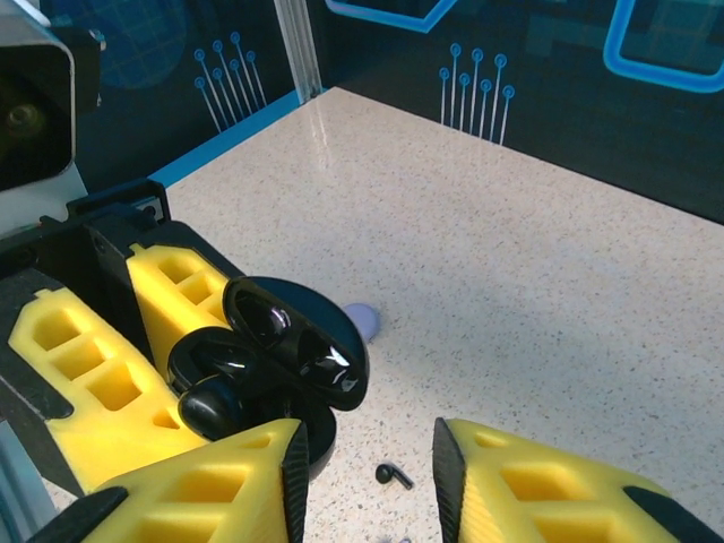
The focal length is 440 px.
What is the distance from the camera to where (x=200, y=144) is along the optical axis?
0.807 metres

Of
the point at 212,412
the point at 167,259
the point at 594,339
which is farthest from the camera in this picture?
the point at 594,339

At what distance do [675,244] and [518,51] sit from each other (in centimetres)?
31.1

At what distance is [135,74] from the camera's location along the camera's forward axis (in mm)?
676

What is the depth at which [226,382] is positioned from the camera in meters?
0.101

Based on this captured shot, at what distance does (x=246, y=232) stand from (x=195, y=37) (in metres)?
0.359

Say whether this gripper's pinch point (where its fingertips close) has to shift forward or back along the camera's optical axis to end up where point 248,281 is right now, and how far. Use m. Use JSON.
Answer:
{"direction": "forward", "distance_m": 0.024}

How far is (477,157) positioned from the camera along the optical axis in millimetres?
667

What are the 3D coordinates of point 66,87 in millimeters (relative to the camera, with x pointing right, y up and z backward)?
(-96, 61, -141)

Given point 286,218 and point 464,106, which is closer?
point 286,218

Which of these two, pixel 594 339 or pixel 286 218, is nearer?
pixel 594 339

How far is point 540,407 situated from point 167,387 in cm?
37.8

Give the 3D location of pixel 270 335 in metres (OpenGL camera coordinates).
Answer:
(-0.024, -0.016, -0.116)

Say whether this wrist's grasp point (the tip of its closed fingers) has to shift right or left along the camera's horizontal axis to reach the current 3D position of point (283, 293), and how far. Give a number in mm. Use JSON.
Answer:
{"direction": "left", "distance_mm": 22}

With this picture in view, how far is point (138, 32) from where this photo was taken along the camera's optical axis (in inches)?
25.73

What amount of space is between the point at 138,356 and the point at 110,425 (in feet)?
0.062

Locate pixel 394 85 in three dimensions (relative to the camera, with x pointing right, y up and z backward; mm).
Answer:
(53, 330, -764)

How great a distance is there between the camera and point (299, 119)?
0.805 meters

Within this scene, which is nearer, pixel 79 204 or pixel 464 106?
pixel 79 204

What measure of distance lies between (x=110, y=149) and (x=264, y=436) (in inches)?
30.13

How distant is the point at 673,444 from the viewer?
0.375 meters

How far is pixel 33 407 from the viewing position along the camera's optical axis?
9.9 centimetres

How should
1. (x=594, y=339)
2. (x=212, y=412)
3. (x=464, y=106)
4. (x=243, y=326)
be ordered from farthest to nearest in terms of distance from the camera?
(x=464, y=106) → (x=594, y=339) → (x=243, y=326) → (x=212, y=412)

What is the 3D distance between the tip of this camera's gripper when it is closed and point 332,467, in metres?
0.334

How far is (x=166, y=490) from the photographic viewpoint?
63 millimetres

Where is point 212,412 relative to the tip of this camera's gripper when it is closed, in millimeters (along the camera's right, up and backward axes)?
(-34, 5, -2)
